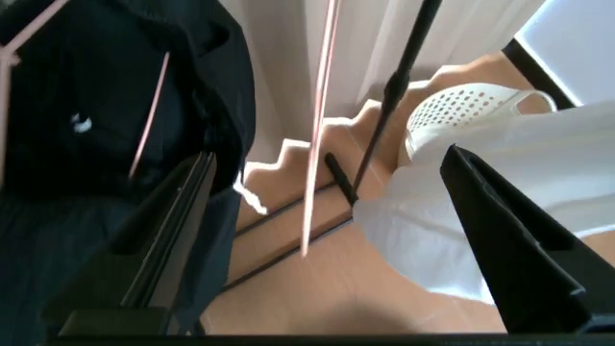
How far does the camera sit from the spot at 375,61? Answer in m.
1.011m.
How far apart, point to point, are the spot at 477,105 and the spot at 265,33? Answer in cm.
86.3cm.
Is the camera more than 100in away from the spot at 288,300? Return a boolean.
False
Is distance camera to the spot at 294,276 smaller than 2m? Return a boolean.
True
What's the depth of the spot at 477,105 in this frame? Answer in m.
1.173m.
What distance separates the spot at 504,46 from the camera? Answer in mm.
1445mm.
